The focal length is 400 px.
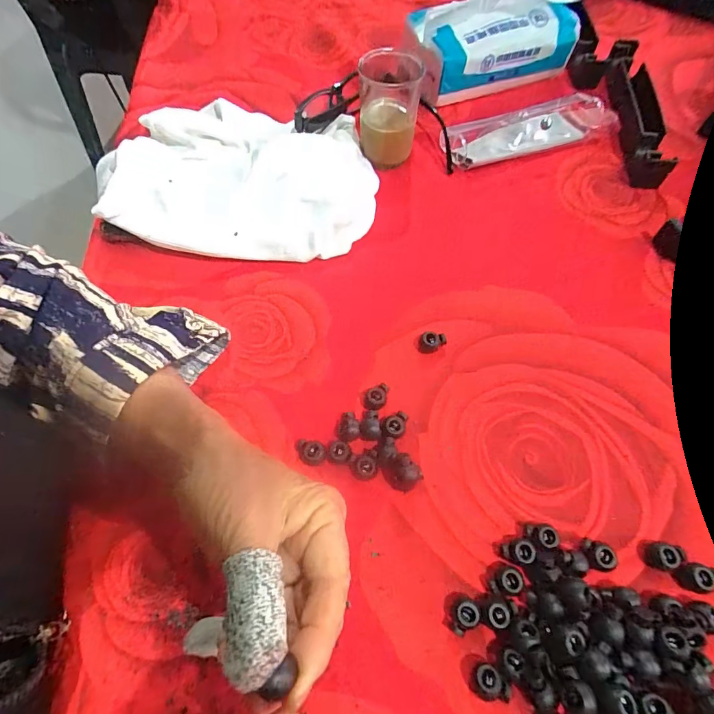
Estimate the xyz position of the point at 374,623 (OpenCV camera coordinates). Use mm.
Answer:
(10, 148, 225)

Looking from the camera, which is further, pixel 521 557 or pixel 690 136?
pixel 690 136

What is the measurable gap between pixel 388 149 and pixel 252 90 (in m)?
0.187

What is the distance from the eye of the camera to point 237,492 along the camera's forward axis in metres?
0.186

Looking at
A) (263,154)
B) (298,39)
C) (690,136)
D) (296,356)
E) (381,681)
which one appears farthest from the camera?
(298,39)

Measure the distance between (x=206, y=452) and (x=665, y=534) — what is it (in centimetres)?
26.9

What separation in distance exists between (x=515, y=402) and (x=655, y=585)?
0.125m

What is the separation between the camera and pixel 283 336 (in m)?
0.307

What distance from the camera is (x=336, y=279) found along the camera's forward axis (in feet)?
1.080

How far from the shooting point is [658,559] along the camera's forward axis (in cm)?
22.9

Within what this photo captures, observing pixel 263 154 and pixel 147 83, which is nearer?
pixel 263 154

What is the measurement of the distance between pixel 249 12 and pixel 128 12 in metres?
0.363

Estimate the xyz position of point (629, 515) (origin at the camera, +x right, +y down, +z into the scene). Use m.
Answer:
(0.166, 0.097, 0.246)

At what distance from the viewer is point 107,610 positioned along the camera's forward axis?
0.223 meters

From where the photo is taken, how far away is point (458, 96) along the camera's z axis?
414 millimetres

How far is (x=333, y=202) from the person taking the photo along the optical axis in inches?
13.15

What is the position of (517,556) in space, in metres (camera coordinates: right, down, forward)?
(0.092, 0.113, 0.230)

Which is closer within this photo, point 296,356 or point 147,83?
point 296,356

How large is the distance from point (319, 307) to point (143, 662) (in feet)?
0.793

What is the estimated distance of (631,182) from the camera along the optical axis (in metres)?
0.365

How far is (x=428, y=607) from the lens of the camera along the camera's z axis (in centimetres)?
22.9

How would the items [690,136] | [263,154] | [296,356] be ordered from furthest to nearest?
[690,136]
[263,154]
[296,356]

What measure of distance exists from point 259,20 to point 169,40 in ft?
0.367
